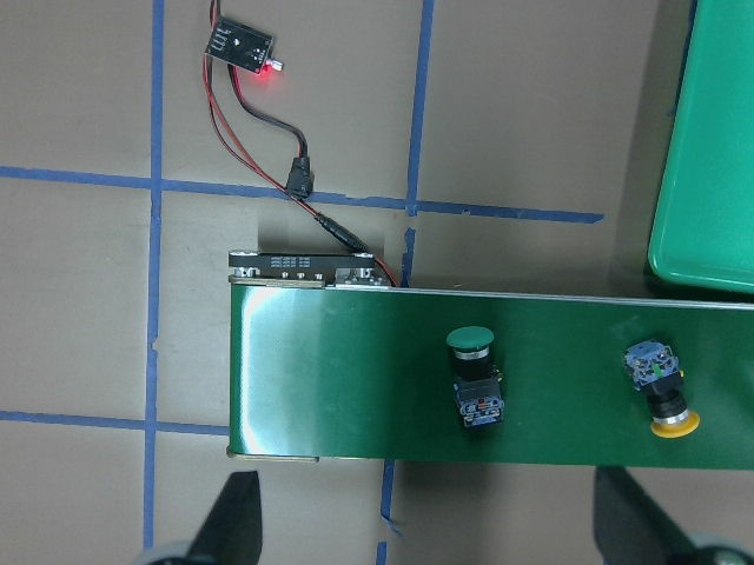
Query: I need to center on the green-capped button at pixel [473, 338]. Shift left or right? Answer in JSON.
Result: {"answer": "right"}
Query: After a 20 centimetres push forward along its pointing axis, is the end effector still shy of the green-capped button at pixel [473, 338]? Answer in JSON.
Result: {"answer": true}
